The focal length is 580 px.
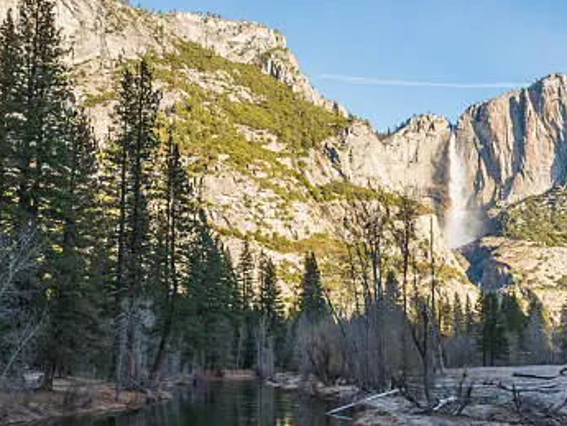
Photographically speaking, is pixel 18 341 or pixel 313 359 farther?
pixel 313 359

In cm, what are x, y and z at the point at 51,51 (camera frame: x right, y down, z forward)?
(-1298, -900, 3389)

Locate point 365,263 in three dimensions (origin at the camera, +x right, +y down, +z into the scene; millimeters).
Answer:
(5382, 3355, 37418)

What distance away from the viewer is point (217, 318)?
243 feet

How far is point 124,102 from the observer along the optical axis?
37.9m

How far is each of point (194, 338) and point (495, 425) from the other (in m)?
52.2

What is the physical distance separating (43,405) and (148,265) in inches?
630

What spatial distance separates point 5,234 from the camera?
88.6 feet

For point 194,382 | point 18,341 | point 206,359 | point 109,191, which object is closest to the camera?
point 18,341

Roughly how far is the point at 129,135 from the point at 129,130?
878 mm

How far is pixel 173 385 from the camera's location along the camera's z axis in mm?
52025

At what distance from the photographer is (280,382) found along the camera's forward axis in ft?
209

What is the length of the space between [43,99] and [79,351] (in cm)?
1362

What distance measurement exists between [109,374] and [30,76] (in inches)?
853

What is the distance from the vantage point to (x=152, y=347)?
52.5 m

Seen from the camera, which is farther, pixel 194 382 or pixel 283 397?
pixel 194 382

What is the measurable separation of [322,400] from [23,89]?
91.0ft

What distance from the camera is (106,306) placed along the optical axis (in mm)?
37156

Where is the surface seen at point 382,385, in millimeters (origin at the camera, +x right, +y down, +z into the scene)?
(6248, 10935, 35867)

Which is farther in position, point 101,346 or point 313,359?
point 313,359

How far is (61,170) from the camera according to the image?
3140cm

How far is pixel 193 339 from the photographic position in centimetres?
6892

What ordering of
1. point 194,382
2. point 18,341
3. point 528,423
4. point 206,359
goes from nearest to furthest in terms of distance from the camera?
point 528,423 < point 18,341 < point 194,382 < point 206,359
